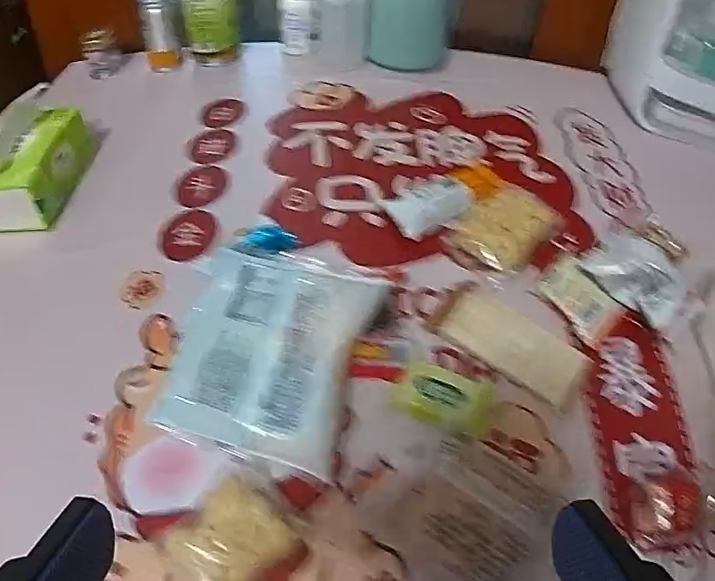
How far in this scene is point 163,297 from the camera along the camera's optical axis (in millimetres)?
411

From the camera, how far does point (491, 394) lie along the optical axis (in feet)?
1.194

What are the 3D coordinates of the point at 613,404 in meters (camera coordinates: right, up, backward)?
(0.200, -0.083, -0.371)

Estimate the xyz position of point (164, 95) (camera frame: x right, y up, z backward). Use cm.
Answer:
(-23.8, 25.3, -60.9)

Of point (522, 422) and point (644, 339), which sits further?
point (644, 339)

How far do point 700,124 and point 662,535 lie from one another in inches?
22.30

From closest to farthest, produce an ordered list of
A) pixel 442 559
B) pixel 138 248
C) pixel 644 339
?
pixel 442 559
pixel 644 339
pixel 138 248

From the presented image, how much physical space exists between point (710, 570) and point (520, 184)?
400 millimetres

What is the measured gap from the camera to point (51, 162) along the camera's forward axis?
1.460ft

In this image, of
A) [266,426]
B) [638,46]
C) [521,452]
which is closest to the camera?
[266,426]

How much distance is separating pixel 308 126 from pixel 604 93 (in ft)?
1.461

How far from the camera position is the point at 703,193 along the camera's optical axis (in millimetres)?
556

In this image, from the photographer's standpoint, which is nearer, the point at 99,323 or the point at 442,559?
the point at 442,559

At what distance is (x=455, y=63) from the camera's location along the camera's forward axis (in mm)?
685

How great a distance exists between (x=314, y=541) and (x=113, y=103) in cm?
57.8

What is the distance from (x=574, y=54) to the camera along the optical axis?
2.371 feet

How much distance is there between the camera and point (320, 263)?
43.8 centimetres

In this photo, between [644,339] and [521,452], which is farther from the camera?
[644,339]

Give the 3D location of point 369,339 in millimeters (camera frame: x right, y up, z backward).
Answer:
(9, -36, -388)

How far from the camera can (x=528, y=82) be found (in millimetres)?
669

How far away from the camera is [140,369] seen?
0.369 metres

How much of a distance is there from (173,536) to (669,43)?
0.723m

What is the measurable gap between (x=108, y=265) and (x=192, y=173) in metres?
0.134
